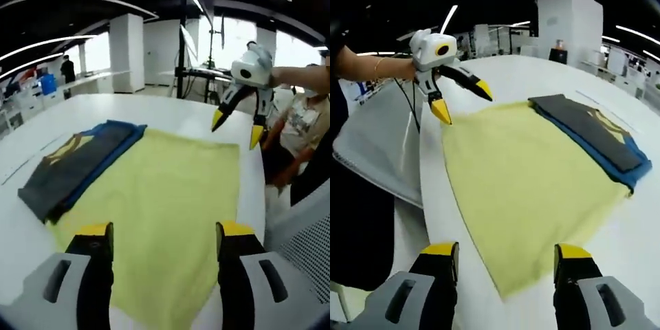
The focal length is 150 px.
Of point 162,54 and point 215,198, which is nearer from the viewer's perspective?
point 215,198

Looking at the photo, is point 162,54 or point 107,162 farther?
point 162,54

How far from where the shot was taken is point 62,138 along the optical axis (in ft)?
1.22

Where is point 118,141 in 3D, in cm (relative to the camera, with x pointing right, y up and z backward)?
(-10.9, 5.4, -33.0)

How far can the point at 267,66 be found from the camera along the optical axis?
0.556 feet

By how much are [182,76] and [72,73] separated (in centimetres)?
425.3

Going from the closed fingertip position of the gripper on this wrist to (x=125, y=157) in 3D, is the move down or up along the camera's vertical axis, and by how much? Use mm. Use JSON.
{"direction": "up", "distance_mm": 62}

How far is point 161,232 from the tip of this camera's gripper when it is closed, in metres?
0.07

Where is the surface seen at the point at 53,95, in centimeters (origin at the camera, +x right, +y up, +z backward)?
(-176.4, 109.4, -161.3)

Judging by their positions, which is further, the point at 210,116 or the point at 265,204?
the point at 210,116

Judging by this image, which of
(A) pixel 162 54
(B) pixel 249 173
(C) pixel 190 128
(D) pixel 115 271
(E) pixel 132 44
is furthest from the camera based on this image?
(A) pixel 162 54

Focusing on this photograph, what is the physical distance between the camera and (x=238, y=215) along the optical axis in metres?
0.19

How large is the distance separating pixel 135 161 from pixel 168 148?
0.08m

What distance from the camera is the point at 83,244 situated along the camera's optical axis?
0.237ft

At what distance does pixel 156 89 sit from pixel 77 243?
4930mm

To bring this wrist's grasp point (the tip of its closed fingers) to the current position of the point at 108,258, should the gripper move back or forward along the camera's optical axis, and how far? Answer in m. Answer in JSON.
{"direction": "back", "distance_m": 0.053}

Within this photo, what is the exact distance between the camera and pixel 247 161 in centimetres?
28.9

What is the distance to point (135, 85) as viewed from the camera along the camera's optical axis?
154.83 inches

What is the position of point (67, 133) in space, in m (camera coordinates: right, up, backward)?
(-0.323, 0.101, -0.395)

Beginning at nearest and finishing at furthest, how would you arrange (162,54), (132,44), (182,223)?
(182,223)
(132,44)
(162,54)

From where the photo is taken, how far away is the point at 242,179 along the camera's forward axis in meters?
0.25

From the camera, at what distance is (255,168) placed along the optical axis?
0.891ft

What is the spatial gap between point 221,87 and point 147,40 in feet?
13.63

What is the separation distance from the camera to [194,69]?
0.60m

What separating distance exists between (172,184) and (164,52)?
5237 millimetres

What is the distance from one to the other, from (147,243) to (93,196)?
0.390 feet

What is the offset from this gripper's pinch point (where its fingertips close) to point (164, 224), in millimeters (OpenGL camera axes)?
(3, -33, -61)
